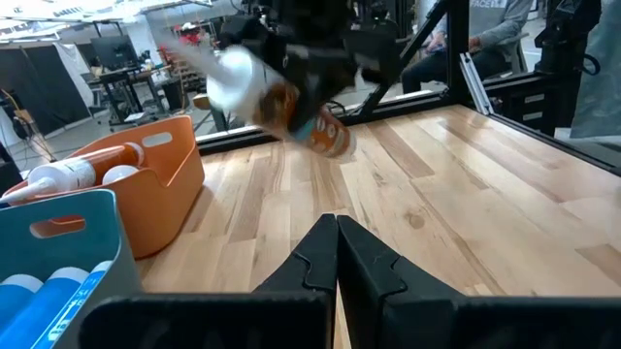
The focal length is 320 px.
Give me the depth of pixel x=210, y=198. Answer in a sentence. Pixel x=210, y=198 lies at roughly 21.9 inches from the camera.
Depth reading at pixel x=292, y=15? Answer in a sentence. Pixel x=292, y=15 is at a depth of 11.3 inches.
Please determine how far apart pixel x=210, y=198 and pixel x=292, y=15 are. Answer in a sentence. The direct distance between pixel x=210, y=198 and pixel x=292, y=15 works out to 14.4 inches.
